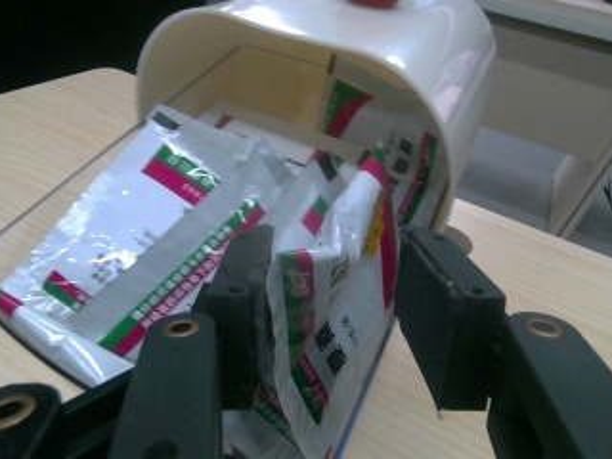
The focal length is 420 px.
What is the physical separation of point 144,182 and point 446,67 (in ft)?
0.365

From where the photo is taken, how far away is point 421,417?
260mm

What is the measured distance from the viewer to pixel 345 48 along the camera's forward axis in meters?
0.119

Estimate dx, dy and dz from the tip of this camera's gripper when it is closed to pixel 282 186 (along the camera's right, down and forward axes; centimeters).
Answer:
(-1.4, -2.0, 1.6)

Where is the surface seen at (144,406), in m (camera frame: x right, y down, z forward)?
(-0.020, 0.022, 0.052)

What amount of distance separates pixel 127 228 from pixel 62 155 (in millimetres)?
344

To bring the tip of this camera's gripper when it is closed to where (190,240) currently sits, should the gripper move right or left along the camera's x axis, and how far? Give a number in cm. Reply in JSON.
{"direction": "left", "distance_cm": 3.8}

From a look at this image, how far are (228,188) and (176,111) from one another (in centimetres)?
6.4

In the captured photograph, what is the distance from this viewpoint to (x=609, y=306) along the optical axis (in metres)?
0.368

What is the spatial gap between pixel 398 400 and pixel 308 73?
205 mm

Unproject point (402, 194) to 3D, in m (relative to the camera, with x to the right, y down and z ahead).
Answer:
(0.040, -0.015, 0.173)

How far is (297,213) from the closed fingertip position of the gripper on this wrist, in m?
0.019

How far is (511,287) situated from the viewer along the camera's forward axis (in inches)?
14.40

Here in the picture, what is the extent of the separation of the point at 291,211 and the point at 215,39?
0.099m

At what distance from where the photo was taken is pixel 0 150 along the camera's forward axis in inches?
16.06

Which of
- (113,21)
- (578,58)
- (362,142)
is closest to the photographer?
(362,142)

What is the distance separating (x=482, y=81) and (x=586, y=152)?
1.402m

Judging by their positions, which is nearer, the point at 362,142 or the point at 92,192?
the point at 92,192

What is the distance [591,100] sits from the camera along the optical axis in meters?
1.238

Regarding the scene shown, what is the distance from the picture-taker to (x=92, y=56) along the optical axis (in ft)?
3.390

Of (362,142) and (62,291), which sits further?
(362,142)

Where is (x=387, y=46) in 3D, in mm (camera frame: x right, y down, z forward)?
(24, -55, 124)

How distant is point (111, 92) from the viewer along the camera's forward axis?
54.0 cm

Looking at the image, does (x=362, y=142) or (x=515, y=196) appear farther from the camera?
(x=515, y=196)

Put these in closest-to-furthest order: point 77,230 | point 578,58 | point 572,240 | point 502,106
point 77,230
point 578,58
point 502,106
point 572,240

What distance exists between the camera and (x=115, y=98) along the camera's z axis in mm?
529

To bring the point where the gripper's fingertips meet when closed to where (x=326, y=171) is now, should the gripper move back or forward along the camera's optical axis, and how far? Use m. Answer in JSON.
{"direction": "forward", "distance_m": 0.021}
